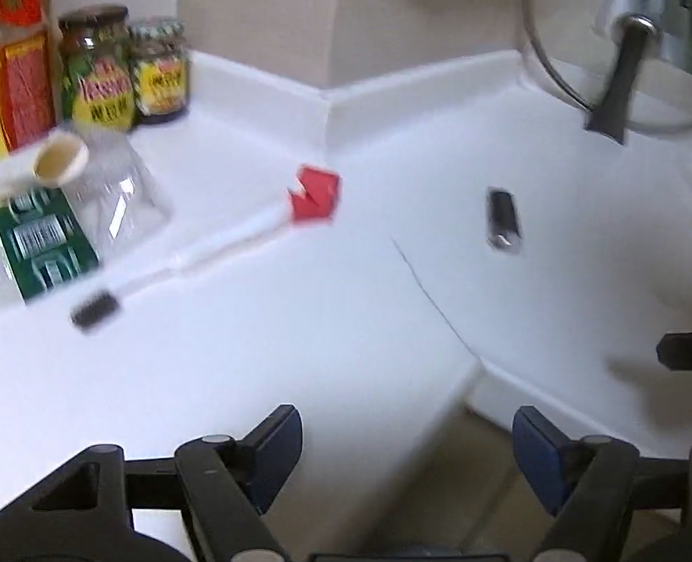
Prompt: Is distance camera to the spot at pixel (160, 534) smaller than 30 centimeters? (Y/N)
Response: Y

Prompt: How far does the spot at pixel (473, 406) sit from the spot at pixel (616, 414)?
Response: 8.3 centimeters

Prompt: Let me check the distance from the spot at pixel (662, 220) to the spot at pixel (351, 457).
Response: 40.5 centimeters

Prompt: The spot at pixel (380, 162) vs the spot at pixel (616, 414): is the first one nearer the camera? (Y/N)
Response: N

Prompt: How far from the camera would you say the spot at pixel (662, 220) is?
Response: 44.0 centimeters

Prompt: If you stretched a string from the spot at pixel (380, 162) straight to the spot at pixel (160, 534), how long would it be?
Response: 35.7 centimeters

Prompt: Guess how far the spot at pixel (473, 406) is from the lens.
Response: 28.8 centimeters

